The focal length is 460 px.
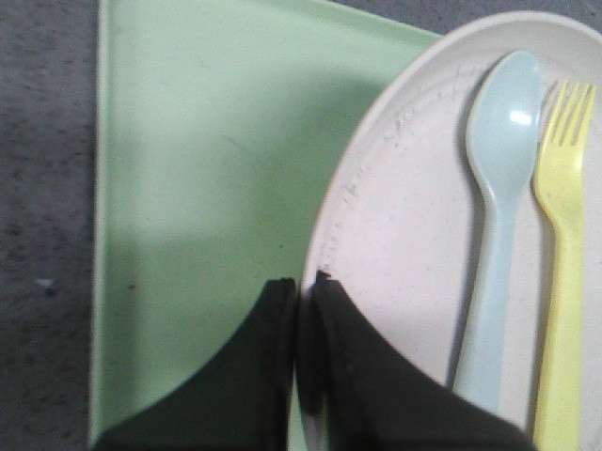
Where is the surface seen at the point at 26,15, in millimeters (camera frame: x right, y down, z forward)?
(-112, -77, 188)

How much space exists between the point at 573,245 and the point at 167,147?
176mm

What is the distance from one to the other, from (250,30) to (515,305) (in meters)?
0.184

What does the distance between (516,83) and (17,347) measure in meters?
0.204

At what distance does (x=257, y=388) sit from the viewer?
0.229 ft

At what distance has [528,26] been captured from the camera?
159 millimetres

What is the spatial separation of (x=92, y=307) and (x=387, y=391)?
139 mm

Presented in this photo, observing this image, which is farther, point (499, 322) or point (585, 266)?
point (585, 266)

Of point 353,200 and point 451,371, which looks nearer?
point 353,200

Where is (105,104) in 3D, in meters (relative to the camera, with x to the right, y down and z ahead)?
(-0.077, -0.039, 0.183)

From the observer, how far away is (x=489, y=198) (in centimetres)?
17.9

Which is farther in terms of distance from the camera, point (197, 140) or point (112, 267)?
point (197, 140)

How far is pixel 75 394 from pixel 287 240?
0.349ft

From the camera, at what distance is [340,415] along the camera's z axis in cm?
6.9

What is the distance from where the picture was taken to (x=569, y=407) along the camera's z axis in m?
0.186

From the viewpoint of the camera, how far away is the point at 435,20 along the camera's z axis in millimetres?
340

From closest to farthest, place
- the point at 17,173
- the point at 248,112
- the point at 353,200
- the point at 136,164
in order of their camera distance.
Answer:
the point at 353,200
the point at 17,173
the point at 136,164
the point at 248,112

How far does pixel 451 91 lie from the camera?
6.64 inches

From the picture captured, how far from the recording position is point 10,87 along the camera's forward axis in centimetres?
17.8

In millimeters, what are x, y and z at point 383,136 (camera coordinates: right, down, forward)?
(27, -23, 154)

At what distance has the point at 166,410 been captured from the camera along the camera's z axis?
63 millimetres

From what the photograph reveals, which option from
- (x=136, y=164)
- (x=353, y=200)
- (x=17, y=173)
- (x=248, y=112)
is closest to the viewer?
(x=353, y=200)

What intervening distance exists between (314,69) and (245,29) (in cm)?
4.4
